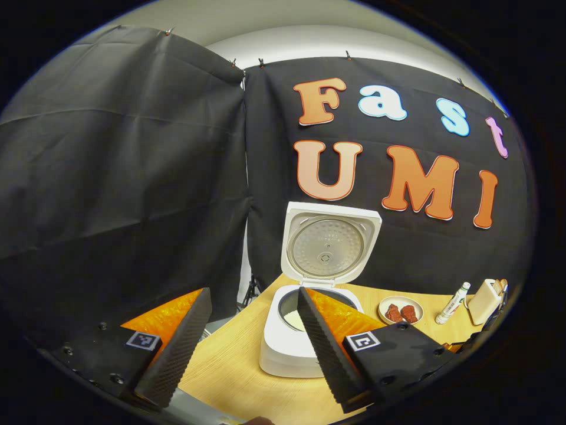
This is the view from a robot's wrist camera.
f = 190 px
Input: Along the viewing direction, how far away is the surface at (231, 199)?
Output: I'd estimate 99.0 cm.
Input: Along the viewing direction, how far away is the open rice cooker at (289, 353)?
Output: I'd estimate 23.6 cm.
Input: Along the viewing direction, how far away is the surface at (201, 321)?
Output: I'd estimate 10.3 cm.
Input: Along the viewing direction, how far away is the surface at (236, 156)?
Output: I'd estimate 99.2 cm.
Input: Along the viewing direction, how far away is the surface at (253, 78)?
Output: I'd estimate 96.4 cm.
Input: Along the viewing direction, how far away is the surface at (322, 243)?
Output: I'd estimate 47.1 cm.
